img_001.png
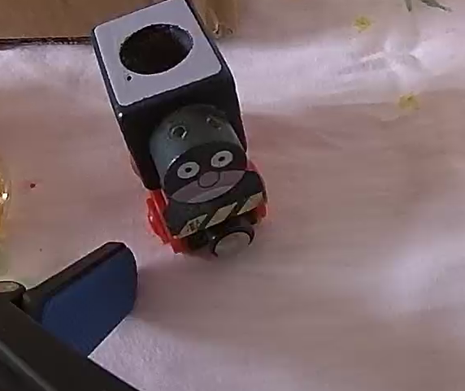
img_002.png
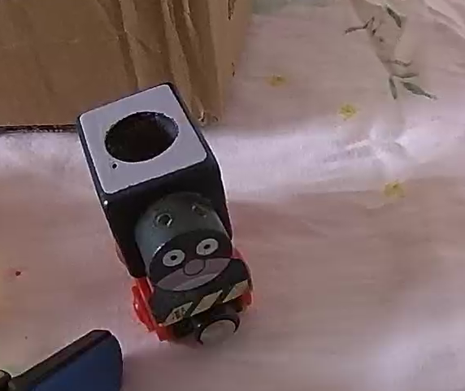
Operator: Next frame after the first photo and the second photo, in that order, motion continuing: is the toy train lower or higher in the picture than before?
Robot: lower
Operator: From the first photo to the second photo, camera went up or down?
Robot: up
